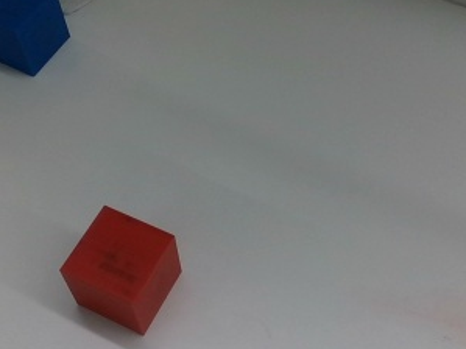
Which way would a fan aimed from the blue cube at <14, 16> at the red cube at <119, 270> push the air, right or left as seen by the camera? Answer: right
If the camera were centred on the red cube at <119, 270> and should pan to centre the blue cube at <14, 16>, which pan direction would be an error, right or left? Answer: right
